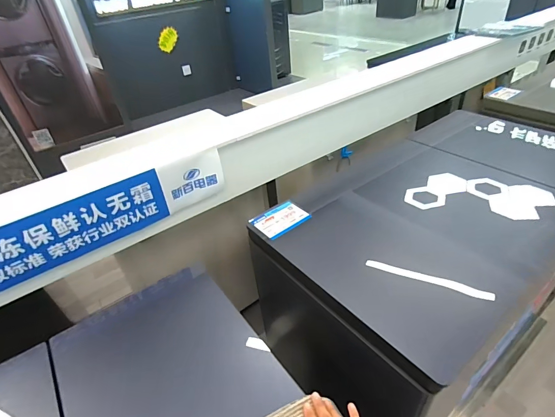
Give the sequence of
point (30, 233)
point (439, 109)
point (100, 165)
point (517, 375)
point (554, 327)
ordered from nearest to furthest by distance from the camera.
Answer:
point (30, 233)
point (100, 165)
point (517, 375)
point (554, 327)
point (439, 109)

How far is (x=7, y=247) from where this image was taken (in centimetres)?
70.5

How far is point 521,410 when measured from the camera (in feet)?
4.414

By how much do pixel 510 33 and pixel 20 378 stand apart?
7.719 feet

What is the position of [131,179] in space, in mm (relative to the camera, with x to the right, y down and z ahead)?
(-349, -68, 810)

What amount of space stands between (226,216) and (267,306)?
409 millimetres

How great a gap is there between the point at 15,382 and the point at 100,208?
48.8 cm

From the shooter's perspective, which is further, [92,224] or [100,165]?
[100,165]

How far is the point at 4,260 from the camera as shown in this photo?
712mm

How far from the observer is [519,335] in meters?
1.614

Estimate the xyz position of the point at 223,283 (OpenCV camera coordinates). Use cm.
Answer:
(-24.7, 34.7, 152.9)

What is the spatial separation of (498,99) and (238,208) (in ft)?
4.399

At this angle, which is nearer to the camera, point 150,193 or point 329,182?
point 150,193

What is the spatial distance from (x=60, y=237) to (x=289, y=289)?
0.648 m

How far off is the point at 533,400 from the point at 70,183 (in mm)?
1952

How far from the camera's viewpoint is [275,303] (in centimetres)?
113.2

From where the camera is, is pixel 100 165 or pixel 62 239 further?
pixel 100 165

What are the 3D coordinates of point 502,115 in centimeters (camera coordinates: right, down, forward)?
(107.5, -43.9, 160.9)

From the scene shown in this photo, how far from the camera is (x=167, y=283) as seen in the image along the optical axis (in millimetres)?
1020

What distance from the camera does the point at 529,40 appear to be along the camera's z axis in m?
1.989

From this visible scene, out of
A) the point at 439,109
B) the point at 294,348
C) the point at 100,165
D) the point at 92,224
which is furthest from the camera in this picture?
the point at 439,109

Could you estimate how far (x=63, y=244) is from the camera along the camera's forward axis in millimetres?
776

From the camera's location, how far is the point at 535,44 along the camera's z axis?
2.094 meters
